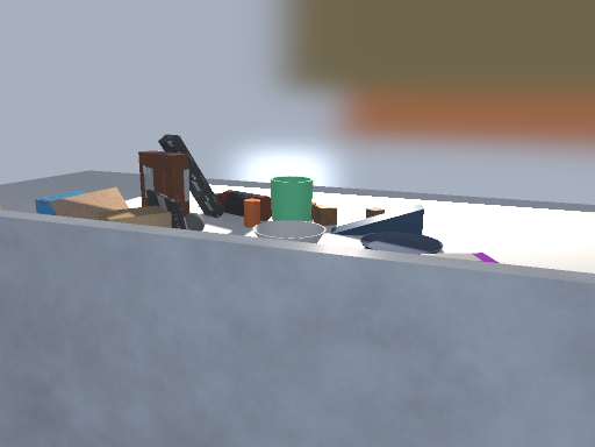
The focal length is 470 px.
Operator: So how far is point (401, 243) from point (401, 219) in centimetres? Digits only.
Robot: 6.1
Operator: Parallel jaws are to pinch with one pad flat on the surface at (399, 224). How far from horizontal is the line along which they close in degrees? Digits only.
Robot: 0
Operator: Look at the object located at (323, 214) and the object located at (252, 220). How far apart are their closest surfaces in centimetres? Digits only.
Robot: 11.2
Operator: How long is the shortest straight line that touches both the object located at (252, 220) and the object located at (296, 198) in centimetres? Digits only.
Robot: 2.7
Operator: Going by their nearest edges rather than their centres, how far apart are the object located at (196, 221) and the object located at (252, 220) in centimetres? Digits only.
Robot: 8.6
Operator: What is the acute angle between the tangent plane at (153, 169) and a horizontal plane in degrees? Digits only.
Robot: 90
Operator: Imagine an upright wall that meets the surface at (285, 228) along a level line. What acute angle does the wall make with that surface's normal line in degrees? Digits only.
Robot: 58
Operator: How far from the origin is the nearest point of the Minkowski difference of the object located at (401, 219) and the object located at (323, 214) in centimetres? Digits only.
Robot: 1.9
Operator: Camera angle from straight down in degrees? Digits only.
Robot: 76
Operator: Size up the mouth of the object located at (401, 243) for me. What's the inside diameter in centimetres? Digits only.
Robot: 13.1
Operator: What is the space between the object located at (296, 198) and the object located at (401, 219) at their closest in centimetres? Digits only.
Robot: 4.0
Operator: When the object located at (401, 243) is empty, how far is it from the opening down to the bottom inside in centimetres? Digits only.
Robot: 1.0
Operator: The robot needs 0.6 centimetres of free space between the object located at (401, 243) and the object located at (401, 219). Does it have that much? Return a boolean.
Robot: true
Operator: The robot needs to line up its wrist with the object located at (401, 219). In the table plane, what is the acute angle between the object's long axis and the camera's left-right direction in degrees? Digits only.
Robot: 7
